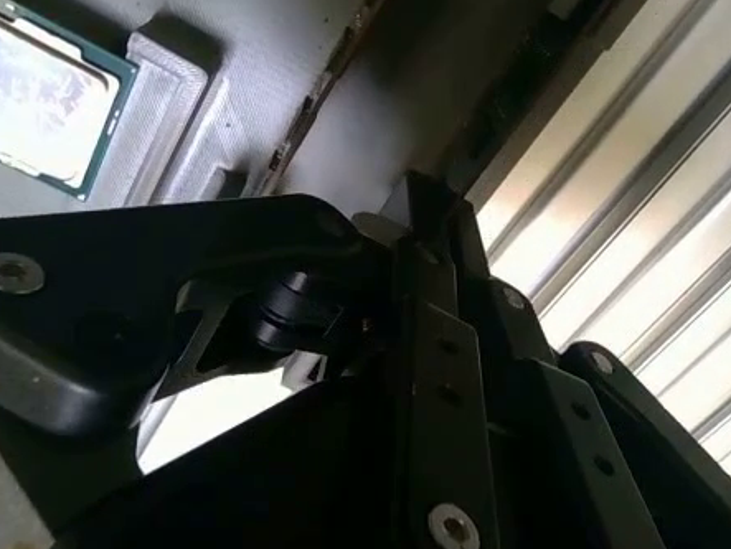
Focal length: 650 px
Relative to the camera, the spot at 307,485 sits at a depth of 7.3 cm.
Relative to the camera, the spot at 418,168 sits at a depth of 15.8 cm.
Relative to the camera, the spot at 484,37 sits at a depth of 14.2 cm.
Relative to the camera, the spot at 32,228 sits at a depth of 8.1 cm.
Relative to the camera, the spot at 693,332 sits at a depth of 19.3 cm.
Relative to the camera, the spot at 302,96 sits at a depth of 14.9 cm.
